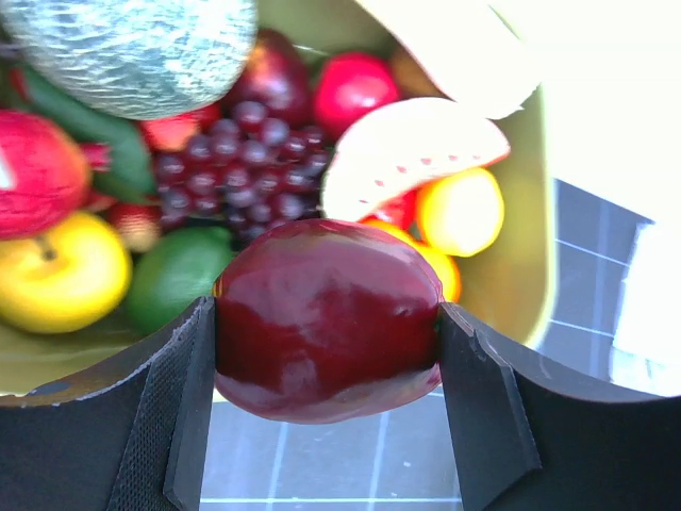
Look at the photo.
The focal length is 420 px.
Looking at this photo, what's the depth of the spot at (599, 331)? I need it in centimetres.
57.3 cm.

Looking at this photo, what's the depth of the spot at (417, 147)? I need it in centimetres.
30.6 cm.

Looking at this photo, what's the depth of the spot at (636, 248)? I need it in centimetres.
61.5 cm.

Looking at this photo, what's the depth of the spot at (583, 275)? I need it in centimetres.
56.8 cm.

Looking at this photo, what's the depth of the dark red fruit @ (319, 305)? I need it in centimetres.
12.1 cm.

